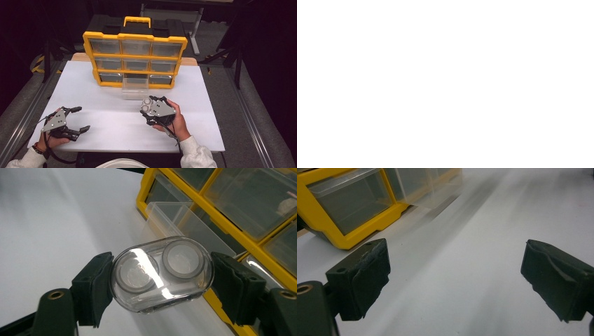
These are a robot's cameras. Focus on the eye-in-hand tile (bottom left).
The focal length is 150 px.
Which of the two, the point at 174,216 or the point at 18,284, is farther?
the point at 174,216

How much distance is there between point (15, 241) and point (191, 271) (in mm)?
233

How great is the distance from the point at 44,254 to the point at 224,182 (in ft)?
0.913

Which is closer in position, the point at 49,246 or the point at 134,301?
the point at 134,301

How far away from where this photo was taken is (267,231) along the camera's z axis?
0.651 feet

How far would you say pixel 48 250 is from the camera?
21.0cm

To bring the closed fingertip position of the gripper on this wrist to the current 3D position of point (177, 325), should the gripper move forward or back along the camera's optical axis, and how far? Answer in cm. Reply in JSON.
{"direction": "forward", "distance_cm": 9.8}

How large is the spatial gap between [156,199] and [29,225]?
9.41 inches

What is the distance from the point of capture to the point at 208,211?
248 mm

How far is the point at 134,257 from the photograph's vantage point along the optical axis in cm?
8.2

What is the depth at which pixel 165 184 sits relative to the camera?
305 millimetres

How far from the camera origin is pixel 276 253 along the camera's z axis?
0.195m

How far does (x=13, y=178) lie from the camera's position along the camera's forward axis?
0.277m

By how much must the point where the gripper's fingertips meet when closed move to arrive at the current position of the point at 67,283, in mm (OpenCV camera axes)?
(-110, 33, 77)

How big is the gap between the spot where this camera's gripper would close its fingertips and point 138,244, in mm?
185

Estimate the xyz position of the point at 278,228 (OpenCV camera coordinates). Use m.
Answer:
(0.161, -0.029, 0.186)

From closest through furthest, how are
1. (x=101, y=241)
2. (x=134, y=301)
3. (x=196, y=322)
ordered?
1. (x=134, y=301)
2. (x=196, y=322)
3. (x=101, y=241)

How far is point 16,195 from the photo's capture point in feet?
0.835

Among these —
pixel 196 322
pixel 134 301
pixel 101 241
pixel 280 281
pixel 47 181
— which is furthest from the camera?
pixel 47 181

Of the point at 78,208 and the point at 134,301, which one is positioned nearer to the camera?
the point at 134,301

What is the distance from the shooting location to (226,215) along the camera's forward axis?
23.4 centimetres

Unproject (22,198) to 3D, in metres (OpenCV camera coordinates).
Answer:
(-0.212, -0.090, 0.255)

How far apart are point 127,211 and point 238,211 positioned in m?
0.232

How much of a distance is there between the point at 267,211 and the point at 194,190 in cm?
11.4

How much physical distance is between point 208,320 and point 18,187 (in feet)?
1.296

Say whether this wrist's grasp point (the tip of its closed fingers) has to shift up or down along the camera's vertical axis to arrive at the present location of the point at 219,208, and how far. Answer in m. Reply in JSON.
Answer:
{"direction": "up", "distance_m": 0.076}

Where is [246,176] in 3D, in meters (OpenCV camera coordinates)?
(0.135, -0.103, 0.206)
